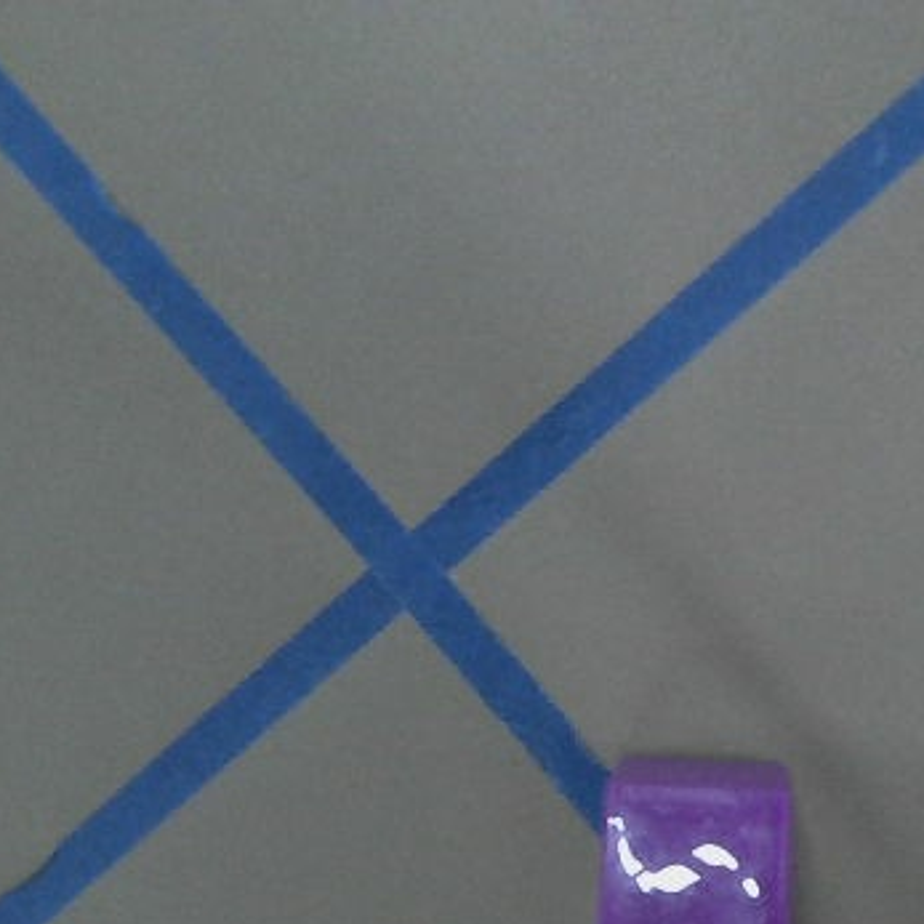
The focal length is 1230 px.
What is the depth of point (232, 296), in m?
0.222
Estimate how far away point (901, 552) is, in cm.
21.5
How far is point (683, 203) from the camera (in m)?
0.212
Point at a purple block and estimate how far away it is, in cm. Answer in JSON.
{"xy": [696, 880], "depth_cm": 19.7}
